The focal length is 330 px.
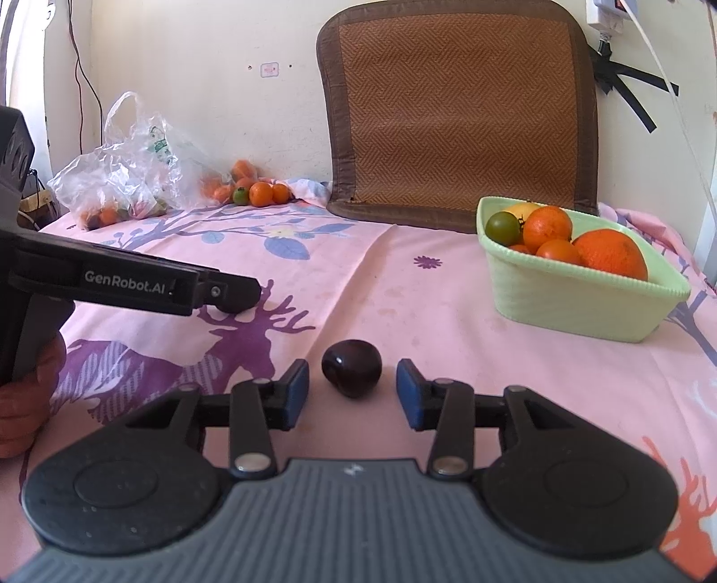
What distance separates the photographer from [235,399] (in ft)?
0.27

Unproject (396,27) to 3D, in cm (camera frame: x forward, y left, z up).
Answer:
(34.3, -6.2, 34.7)

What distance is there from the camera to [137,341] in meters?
0.19

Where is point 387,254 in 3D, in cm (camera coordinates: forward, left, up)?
(30.0, -3.3, 3.0)

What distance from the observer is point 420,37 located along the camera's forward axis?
0.34 metres

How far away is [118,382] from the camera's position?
0.16 m

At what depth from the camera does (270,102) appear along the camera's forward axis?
1.536 ft

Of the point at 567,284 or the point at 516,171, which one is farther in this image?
the point at 516,171

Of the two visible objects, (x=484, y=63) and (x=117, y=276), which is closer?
(x=117, y=276)

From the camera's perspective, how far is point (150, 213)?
43.6 cm

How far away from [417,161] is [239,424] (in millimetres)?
436

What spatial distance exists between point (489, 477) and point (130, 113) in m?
0.62

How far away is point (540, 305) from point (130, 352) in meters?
0.26

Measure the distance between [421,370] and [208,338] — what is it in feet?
0.42

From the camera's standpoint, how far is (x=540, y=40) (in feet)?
0.94

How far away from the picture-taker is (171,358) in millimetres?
177

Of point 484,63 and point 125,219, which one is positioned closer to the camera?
point 484,63

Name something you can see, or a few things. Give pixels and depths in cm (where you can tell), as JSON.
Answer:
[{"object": "light green basket", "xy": [578, 296], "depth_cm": 17.0}, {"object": "pink tablecloth", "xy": [403, 287], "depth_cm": 24.8}, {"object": "clear plastic bag", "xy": [121, 180]}]
